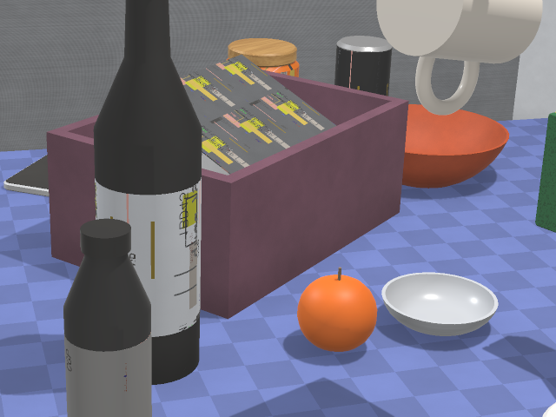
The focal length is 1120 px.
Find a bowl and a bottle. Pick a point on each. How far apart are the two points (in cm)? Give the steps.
Bowl: pixel (439, 303), depth ≈ 95.8 cm
Bottle: pixel (108, 328), depth ≈ 66.2 cm
Gap in the image plane ≈ 23.8 cm
Depth gap = 95.8 − 66.2 = 29.6 cm
Straight-line distance = √(gap in the image plane² + depth gap²) = √(23.8² + 29.6²) = 38.0 cm
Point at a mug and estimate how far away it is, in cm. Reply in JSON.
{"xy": [458, 38], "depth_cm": 67.1}
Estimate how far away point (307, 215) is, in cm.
99.8
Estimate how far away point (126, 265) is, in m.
0.668
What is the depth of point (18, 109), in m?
1.597
